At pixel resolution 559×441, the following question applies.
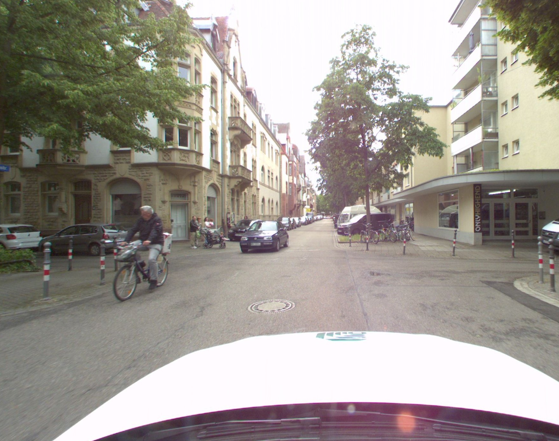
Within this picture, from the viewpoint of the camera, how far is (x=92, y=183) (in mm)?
20454

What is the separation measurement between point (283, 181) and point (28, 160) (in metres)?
36.4

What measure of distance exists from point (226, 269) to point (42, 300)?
3833 mm

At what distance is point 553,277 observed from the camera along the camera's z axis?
20.5ft

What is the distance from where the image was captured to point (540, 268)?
7467mm

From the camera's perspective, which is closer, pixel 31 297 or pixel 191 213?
pixel 31 297

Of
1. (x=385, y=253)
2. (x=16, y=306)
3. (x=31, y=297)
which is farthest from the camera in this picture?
(x=385, y=253)

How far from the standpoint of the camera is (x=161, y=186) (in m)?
19.3

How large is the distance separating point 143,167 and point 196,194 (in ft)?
10.1

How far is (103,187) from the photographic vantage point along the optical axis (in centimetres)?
2024

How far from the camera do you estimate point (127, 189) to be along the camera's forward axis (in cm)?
2001

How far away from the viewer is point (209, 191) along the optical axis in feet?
73.2

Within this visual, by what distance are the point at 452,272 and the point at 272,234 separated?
27.3 ft

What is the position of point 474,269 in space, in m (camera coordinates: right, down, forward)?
(5.30, 1.33, 7.62)

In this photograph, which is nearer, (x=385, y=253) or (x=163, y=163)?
(x=385, y=253)

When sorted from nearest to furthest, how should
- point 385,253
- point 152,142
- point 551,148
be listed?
1. point 152,142
2. point 385,253
3. point 551,148

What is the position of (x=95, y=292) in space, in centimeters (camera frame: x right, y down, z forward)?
(-357, 141, 706)

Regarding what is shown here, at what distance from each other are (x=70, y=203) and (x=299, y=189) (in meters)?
55.2

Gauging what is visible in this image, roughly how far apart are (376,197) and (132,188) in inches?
1609

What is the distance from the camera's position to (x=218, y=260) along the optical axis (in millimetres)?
11723

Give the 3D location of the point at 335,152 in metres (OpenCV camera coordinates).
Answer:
(4.20, -4.92, 22.20)

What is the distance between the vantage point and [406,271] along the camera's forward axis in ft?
25.0

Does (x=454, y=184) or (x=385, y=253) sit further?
(x=454, y=184)
